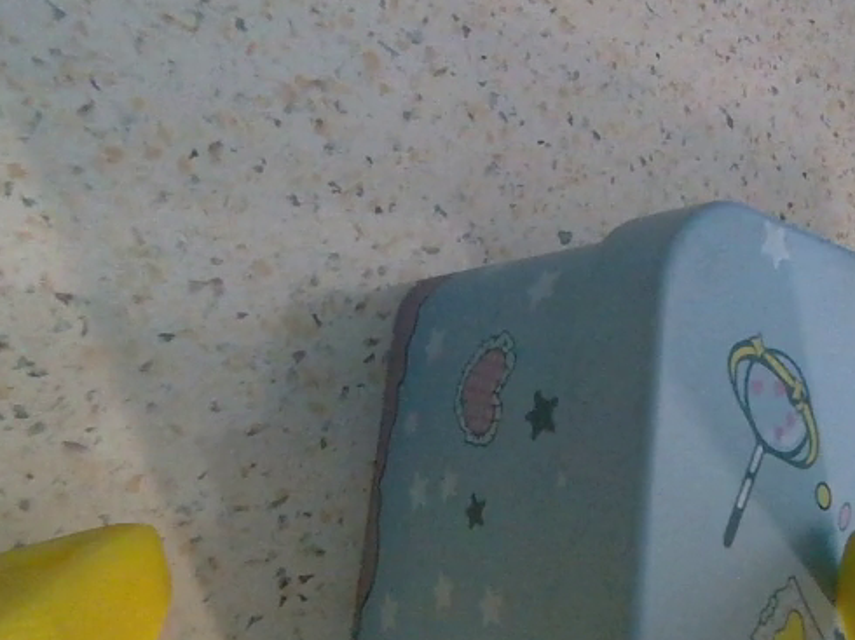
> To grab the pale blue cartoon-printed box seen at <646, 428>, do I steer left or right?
right
